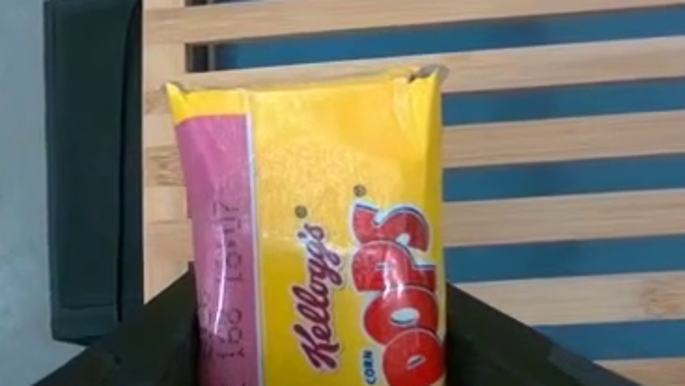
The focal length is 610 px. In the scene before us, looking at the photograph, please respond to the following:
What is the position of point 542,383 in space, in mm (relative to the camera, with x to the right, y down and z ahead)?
(21, 20, 67)

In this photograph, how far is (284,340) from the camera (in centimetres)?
8.1

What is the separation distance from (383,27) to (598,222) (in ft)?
0.323

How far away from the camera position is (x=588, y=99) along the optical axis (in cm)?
22.6

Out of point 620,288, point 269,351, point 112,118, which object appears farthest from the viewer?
point 112,118

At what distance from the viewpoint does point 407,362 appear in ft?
0.269

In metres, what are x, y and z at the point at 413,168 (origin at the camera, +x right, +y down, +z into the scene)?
(0.009, -0.003, 0.085)

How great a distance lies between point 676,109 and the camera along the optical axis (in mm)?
227

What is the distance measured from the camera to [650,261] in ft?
0.717

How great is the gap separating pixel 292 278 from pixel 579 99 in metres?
0.175

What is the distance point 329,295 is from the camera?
0.269ft

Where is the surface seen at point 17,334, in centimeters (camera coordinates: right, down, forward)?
(-66.0, 29.0, 114.8)

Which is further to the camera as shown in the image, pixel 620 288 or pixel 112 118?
pixel 112 118

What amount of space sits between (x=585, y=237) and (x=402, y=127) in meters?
0.145

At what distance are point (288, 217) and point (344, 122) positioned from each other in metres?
0.015

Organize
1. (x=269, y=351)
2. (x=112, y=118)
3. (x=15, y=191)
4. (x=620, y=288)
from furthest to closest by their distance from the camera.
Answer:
(x=15, y=191) > (x=112, y=118) > (x=620, y=288) > (x=269, y=351)

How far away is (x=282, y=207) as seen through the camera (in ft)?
0.273

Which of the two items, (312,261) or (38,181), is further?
(38,181)

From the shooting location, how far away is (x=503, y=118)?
224mm

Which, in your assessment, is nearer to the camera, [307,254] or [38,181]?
[307,254]

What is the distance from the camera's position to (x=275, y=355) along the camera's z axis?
0.081 m
